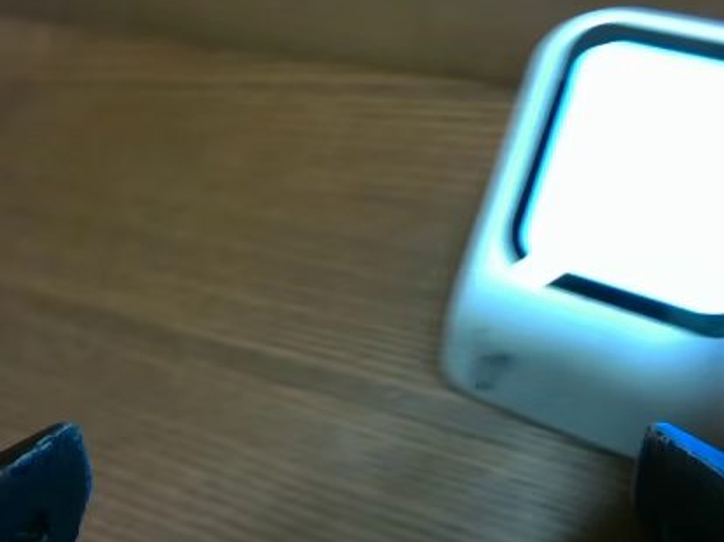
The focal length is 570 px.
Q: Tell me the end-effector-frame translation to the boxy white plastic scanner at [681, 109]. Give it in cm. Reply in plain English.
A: Roughly 9.2cm right, 3.9cm up and 9.2cm forward.
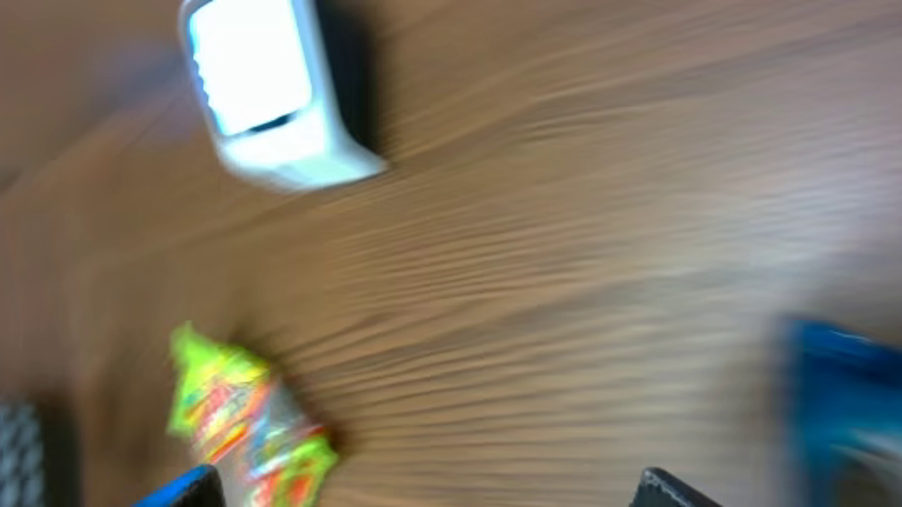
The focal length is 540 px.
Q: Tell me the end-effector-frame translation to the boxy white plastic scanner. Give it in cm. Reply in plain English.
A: Roughly 8.3cm left, 6.7cm up and 25.7cm forward.
